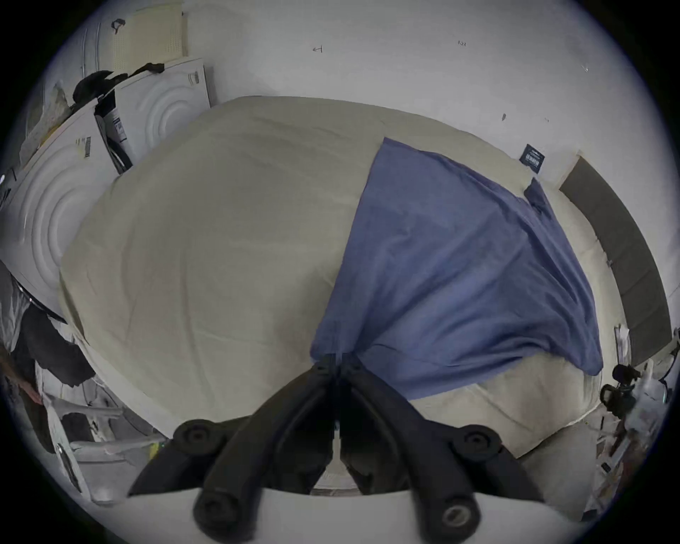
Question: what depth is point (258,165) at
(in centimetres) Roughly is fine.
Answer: Somewhere near 31 cm.

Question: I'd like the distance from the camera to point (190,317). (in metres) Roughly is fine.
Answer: Point (190,317) sits about 0.17 m away.

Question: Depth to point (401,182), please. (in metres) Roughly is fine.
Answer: It's about 0.31 m away.

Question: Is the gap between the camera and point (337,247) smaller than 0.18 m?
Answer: No.

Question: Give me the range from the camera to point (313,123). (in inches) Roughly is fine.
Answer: 18 in from the camera.

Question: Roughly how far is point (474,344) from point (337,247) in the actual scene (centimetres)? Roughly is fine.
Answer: ~20 cm

